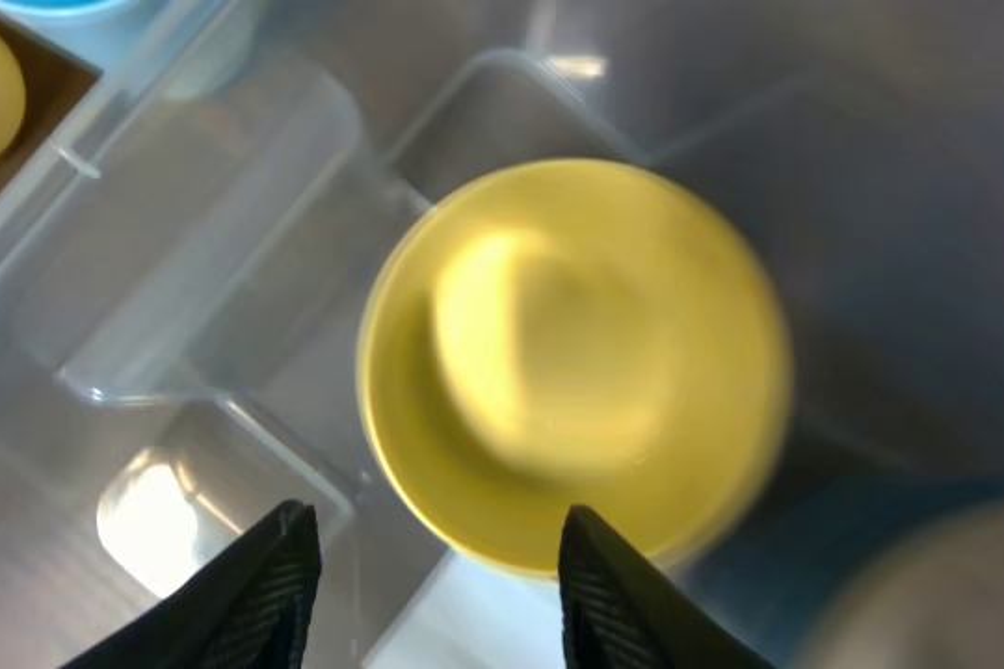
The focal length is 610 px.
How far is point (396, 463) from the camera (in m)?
0.176
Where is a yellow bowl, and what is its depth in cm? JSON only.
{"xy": [575, 370], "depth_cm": 21.9}
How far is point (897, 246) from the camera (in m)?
0.237
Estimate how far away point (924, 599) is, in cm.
14.6
